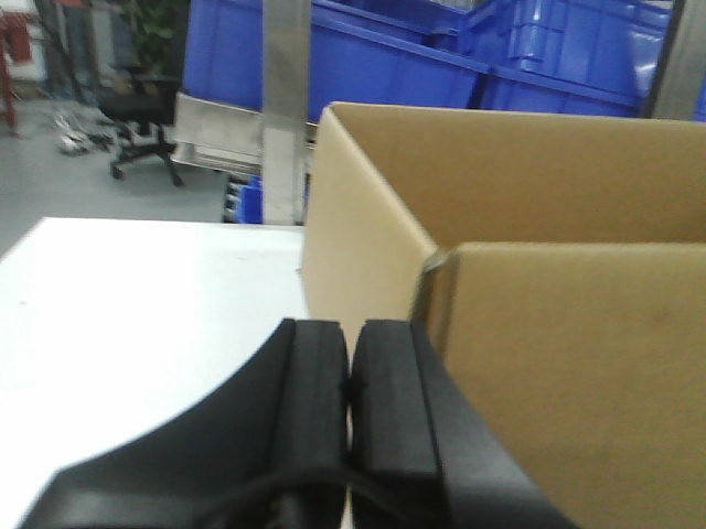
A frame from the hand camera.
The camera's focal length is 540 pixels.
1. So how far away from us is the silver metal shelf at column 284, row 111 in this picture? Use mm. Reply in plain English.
Roughly 744mm.
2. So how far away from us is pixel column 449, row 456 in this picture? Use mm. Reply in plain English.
Roughly 69mm.
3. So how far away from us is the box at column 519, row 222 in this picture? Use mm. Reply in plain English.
Roughly 476mm.
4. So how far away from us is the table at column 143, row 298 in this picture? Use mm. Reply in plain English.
Roughly 577mm.
